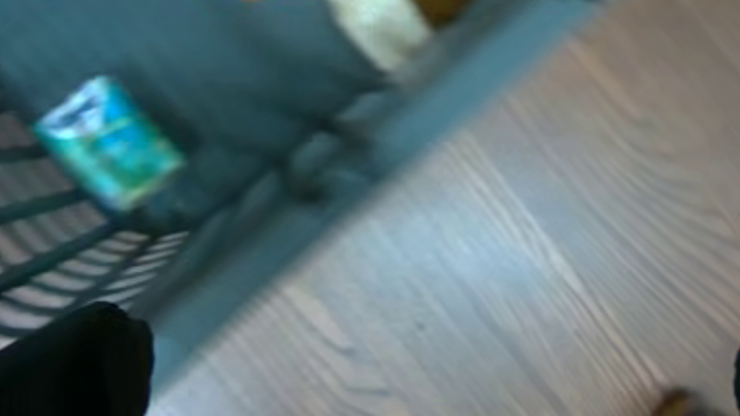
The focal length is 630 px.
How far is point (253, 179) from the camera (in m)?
0.417
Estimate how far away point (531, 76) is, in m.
0.491
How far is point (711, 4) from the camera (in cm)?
52.3
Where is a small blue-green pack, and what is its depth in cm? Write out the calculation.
Pixel: (101, 138)
Edge pixels: (68, 100), (152, 193)
Size in the image = sqrt((152 - 68)^2 + (193 - 100)^2) = 125 px
Physical size ≈ 7.6 cm
Depth = focal length * physical size / size in the image = 630 * 7.6 / 125 = 38.3 cm
